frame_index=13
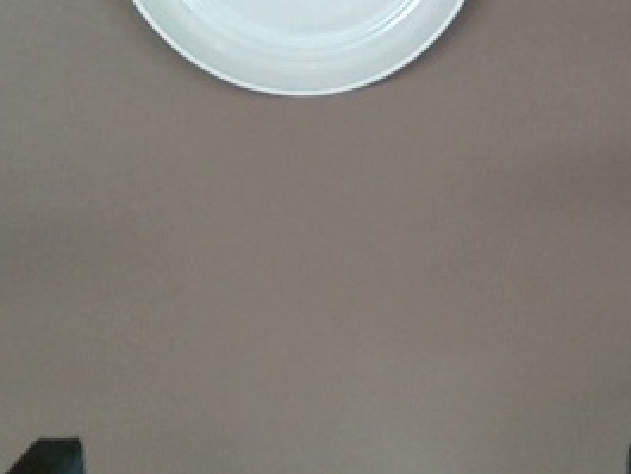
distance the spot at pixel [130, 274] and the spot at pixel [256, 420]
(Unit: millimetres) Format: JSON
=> {"result_mm": 129}
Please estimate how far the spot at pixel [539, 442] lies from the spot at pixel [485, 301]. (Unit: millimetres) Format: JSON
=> {"result_mm": 114}
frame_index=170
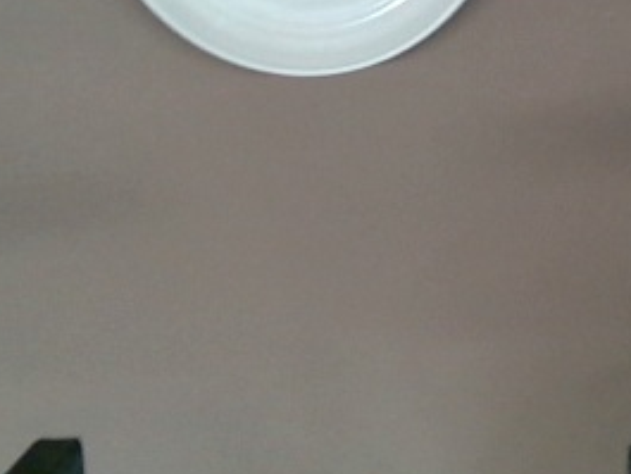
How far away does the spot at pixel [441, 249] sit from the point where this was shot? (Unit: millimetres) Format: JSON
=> {"result_mm": 542}
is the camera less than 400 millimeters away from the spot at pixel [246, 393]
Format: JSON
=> {"result": false}
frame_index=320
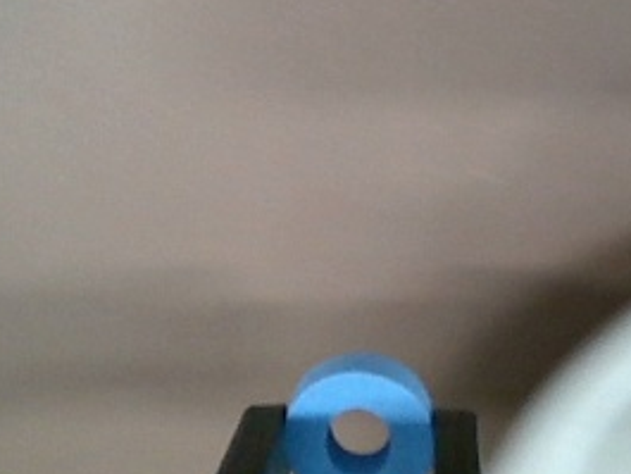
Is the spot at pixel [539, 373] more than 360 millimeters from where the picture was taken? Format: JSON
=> {"result": false}
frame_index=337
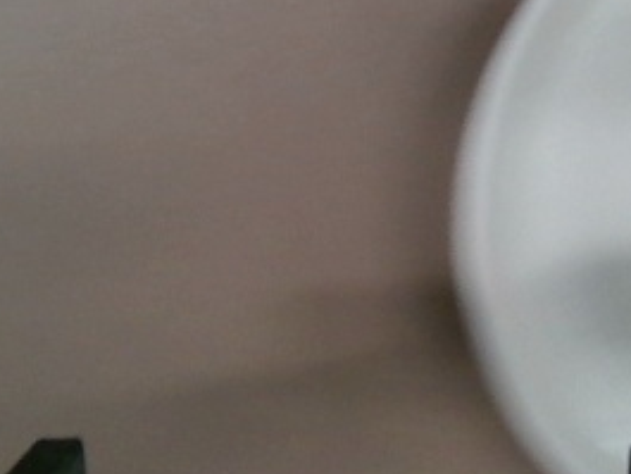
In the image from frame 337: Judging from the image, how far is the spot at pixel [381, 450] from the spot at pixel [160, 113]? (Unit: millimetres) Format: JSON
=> {"result_mm": 113}
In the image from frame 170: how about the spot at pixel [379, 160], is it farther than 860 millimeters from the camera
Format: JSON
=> {"result": false}
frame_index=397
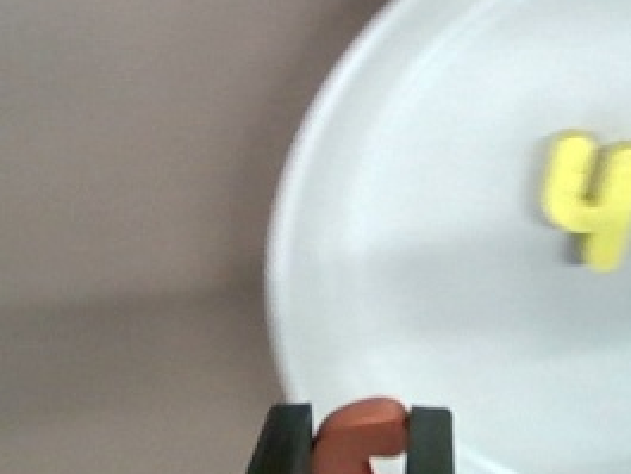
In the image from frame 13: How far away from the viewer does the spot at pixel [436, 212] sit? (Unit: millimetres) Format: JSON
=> {"result_mm": 556}
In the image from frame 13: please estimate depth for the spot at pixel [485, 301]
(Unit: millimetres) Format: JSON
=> {"result_mm": 579}
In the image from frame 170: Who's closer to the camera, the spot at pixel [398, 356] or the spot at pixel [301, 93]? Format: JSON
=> {"result": "spot at pixel [301, 93]"}
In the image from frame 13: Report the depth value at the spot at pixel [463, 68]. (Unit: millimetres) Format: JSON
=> {"result_mm": 516}
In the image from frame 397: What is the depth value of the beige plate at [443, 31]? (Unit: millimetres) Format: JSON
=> {"result_mm": 211}
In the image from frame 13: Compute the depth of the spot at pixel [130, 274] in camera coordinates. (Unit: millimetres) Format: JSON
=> {"result_mm": 591}
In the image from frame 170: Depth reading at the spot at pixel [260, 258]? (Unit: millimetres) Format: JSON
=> {"result_mm": 556}
